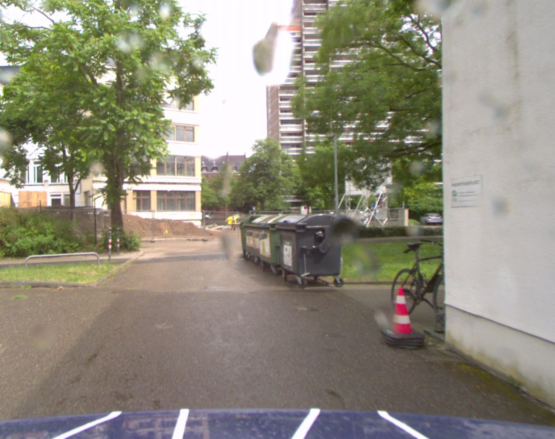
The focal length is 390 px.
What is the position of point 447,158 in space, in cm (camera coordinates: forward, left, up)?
(442, -162, 61)

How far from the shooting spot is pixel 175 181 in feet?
145

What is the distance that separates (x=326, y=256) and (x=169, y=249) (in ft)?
41.8

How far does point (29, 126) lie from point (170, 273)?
908 cm

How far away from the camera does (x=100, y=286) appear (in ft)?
25.8

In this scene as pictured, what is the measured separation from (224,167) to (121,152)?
53.0 metres

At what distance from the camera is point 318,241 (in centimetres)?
764

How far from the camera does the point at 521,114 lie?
140 inches

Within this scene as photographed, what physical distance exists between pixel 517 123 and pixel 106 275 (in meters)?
8.48

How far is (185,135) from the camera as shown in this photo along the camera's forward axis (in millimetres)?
44389

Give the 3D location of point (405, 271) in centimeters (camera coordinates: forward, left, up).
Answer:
(1133, -316, -138)

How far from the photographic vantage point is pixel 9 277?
26.1 feet

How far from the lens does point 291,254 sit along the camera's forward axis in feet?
25.5

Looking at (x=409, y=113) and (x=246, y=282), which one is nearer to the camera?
(x=246, y=282)

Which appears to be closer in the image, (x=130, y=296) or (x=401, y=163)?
(x=130, y=296)

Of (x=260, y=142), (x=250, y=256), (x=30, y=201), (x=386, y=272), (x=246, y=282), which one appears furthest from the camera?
(x=260, y=142)

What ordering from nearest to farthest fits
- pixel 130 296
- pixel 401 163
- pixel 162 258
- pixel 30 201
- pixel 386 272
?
pixel 130 296
pixel 386 272
pixel 162 258
pixel 401 163
pixel 30 201

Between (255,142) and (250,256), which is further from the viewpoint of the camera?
(255,142)

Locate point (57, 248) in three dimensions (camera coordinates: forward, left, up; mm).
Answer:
(12632, 7995, -1067)

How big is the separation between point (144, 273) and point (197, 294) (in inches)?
101

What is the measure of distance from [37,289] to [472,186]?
727cm

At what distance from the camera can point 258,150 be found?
191ft

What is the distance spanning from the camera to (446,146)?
14.1ft
